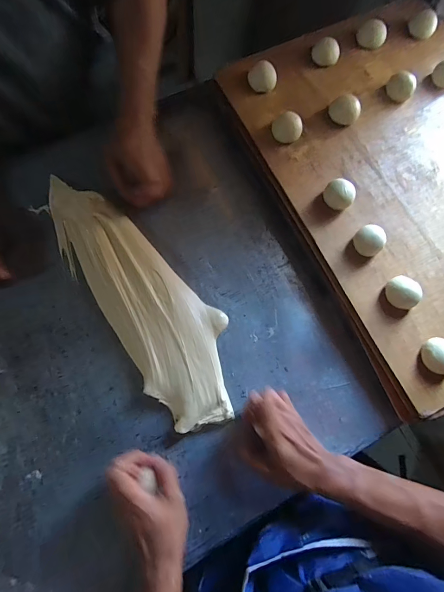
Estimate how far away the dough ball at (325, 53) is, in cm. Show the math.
Edges: (325, 37), (325, 67)
Actual size ≈ 5.0 cm
Size in the image = 67 − 37 = 30 px
Focal length ≈ 340 px
Distance = focal length × actual size ÷ size in the image = 340 × 5.0 ÷ 30 = 56.7 cm
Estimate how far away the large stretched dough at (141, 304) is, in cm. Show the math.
Edges: (51, 176), (204, 426)
Actual size ≈ 41.5 cm
Size in the image = √((204 − 51)² + (426 − 176)²) = 293 px
Distance = focal length × actual size ÷ size in the image = 340 × 41.5 ÷ 293 = 48.2 cm
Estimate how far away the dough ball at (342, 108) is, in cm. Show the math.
Edges: (327, 110), (361, 110)
Actual size ≈ 5.1 cm
Size in the image = 361 − 327 = 34 px
Distance = focal length × actual size ÷ size in the image = 340 × 5.1 ÷ 34 = 51.0 cm
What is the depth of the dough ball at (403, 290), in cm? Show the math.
Edges: (384, 292), (423, 292)
Actual size ≈ 5.3 cm
Size in the image = 423 − 384 = 39 px
Distance = focal length × actual size ÷ size in the image = 340 × 5.3 ÷ 39 = 46.2 cm
